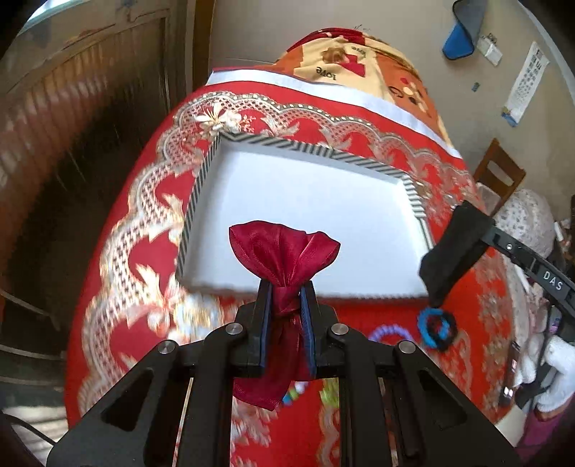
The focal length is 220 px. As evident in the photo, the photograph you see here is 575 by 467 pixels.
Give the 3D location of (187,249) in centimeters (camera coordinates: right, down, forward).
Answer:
(-10.0, 1.4, 21.2)

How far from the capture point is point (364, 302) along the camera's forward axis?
9.23 inches

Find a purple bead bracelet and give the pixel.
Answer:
(386, 332)

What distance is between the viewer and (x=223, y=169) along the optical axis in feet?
0.973

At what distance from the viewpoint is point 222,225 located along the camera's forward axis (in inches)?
10.09

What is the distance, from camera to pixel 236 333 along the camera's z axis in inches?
2.98

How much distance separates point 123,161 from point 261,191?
35.9 cm

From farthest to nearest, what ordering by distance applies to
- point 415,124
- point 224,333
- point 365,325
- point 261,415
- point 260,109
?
point 415,124
point 260,109
point 365,325
point 261,415
point 224,333

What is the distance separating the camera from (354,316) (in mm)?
236

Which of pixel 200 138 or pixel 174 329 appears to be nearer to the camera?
pixel 174 329

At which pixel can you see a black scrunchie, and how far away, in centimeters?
(437, 329), 24.6 centimeters

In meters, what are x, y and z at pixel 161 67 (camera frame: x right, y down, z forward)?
(-0.325, -0.442, 0.387)

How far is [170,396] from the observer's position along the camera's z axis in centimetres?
4.9

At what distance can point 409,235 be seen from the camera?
1.045ft

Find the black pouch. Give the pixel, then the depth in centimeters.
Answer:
(453, 244), 16.7 centimeters

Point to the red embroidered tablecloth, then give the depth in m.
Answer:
(137,230), 0.229 m

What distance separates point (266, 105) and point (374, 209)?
0.273 m

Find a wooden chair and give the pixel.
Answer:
(500, 176)

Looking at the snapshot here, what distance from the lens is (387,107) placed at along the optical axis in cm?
41.5

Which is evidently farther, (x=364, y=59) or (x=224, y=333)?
(x=364, y=59)

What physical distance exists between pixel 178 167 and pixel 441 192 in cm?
53.8

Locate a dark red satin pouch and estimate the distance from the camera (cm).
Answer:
[284,252], 11.6 cm

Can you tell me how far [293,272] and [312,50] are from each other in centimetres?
63.3
